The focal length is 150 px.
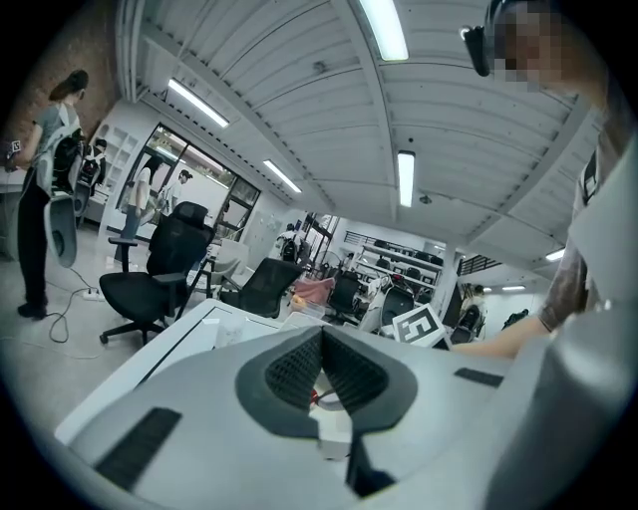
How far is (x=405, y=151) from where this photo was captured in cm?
137.7

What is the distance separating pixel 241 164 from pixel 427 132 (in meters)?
4.133

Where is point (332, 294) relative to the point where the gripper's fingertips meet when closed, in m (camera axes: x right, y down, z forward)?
(0.243, 0.807, 2.909)

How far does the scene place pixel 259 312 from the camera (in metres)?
1.224

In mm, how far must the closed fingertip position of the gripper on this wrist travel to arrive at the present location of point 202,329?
412

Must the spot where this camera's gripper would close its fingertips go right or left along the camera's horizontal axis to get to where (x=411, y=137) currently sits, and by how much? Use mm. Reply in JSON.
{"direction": "right", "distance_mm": 1118}

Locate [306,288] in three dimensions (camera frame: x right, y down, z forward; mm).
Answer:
(-265, 694, 2854)

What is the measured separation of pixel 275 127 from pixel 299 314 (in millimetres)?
2908

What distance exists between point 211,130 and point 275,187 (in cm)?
236.8

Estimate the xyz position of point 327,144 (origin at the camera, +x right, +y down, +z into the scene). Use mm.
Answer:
(119, -1789, 2177)

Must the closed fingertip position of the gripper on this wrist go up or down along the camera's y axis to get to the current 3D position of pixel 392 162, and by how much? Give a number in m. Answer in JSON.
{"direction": "up", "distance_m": 1.271}

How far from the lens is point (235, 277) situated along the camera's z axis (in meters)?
1.925

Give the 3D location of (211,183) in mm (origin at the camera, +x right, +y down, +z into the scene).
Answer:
(-2737, -1745, 3121)

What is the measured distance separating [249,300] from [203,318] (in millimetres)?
822

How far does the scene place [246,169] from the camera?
3.590m

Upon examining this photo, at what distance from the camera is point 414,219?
329.4cm

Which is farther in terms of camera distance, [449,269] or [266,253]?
[266,253]

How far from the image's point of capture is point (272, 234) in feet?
14.938

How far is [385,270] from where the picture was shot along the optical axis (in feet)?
10.684

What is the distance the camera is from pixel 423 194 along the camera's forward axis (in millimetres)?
2329

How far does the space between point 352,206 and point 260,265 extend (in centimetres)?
362.5

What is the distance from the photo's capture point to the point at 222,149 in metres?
2.917

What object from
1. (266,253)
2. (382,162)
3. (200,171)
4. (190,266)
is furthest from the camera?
(266,253)

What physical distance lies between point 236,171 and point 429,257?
17.267 feet

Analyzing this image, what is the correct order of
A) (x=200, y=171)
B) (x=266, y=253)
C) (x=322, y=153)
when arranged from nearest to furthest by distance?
(x=322, y=153), (x=200, y=171), (x=266, y=253)

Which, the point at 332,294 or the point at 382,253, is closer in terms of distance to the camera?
the point at 332,294
